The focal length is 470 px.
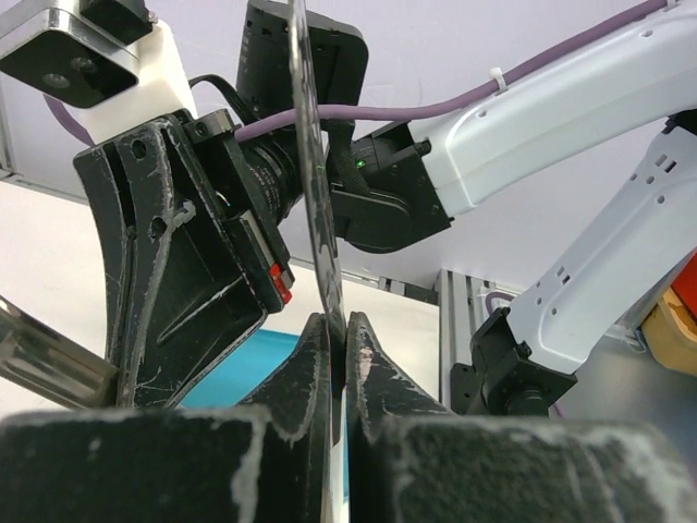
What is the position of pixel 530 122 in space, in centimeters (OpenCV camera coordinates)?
(10.7, -8.1, 27.6)

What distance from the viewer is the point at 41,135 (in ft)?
2.36

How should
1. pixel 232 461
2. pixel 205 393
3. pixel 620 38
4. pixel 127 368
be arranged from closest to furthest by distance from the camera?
pixel 232 461 < pixel 127 368 < pixel 620 38 < pixel 205 393

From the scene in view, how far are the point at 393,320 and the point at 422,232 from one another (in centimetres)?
33.0

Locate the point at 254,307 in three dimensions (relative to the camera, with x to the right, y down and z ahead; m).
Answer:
(-0.044, 0.022, 0.221)

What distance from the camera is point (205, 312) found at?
0.21 metres

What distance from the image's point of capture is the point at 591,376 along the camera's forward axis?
615mm

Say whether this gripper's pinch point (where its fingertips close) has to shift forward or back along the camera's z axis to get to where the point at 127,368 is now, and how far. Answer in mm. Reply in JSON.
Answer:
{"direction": "forward", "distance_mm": 24}

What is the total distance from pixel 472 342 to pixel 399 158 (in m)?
0.23

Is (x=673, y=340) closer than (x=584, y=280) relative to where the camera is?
No

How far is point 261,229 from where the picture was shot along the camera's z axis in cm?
21.8

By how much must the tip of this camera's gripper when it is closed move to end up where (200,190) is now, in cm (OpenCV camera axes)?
(-6.0, -4.9, 5.1)

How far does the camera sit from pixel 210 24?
0.60 metres

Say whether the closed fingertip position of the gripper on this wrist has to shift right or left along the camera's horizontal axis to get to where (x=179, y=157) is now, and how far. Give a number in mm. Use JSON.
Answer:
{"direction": "left", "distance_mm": 67}

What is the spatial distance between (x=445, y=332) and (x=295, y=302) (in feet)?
0.66

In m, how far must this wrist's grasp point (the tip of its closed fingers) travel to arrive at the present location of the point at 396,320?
0.48

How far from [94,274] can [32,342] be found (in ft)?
1.51

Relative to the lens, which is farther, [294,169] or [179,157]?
[294,169]

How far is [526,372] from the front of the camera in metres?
0.38

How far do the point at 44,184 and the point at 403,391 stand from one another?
2.778 ft

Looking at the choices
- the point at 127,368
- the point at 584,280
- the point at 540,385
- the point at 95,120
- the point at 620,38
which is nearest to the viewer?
the point at 127,368

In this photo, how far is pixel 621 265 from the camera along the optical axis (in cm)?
33.3

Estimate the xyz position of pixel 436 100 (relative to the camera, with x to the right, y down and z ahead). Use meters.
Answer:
(0.114, -0.209, 0.611)

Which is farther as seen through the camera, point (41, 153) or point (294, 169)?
point (41, 153)

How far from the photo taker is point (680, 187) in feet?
0.98

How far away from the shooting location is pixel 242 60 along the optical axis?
0.841 ft

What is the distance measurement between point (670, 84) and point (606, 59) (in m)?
0.04
